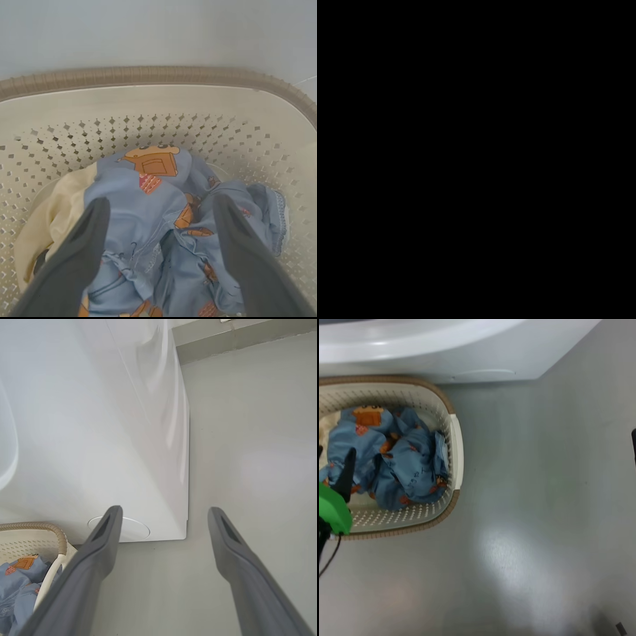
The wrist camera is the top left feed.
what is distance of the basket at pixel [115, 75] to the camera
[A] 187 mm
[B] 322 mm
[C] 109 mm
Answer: A
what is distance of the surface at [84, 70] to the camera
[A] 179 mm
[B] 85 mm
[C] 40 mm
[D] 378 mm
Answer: A
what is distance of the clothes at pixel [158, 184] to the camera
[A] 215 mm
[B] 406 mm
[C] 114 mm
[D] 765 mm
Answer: A
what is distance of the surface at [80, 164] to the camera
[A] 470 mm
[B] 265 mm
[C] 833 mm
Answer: B
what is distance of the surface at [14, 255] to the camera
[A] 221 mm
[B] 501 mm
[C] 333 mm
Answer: A
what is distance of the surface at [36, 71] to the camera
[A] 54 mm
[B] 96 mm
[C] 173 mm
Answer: C
